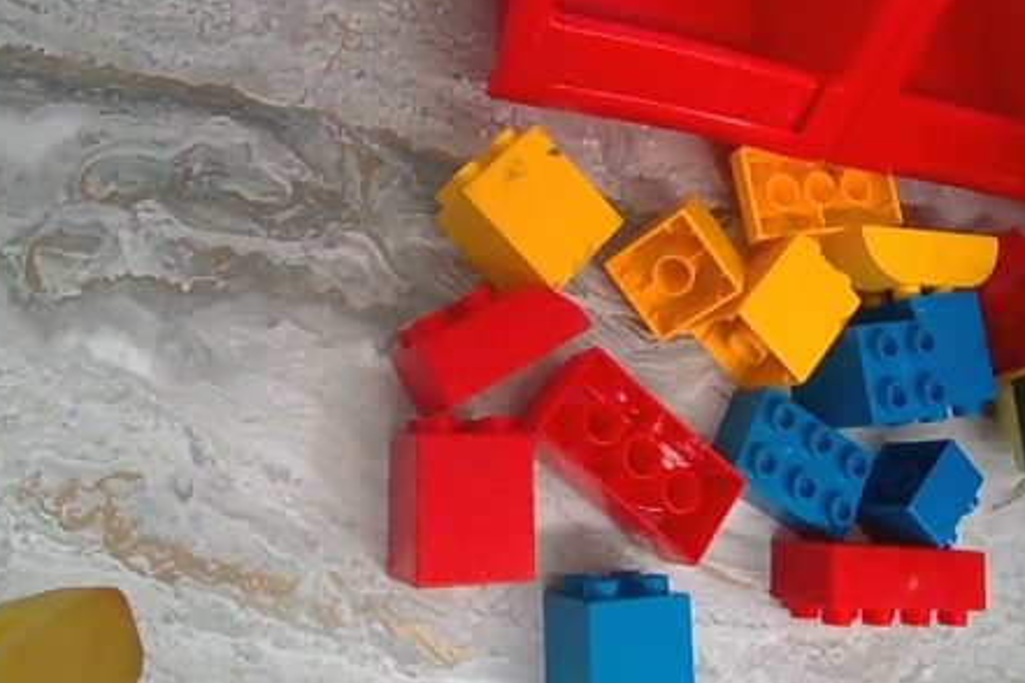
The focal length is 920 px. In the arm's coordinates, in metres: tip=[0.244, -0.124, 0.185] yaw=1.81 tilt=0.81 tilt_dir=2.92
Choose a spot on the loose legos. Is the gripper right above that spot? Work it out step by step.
Loose legos: at (751, 410)
Spot straight below the gripper: (320, 572)
Offset right in the picture ≈ 0.129 m
Offset up in the picture ≈ 0.048 m
Picture right, in the arm's axes = (cos(yaw), sin(yaw)) = (cos(1.81), sin(1.81)) = (-0.237, 0.972)
Picture up, in the arm's axes = (-sin(yaw), cos(yaw)) = (-0.972, -0.237)
Move = offset right × picture right + offset up × picture up = 0.129 × (-0.237, 0.972) + 0.048 × (-0.972, -0.237) = (-0.077, 0.114) m
New position = tip + move = (0.244, -0.124) + (-0.077, 0.114) = (0.167, -0.010) m
Distance to move = √((-0.077)² + 0.114²) = 0.138 m
Lined up (within 0.02 m)? 0.138 ≥ 0.02, so no
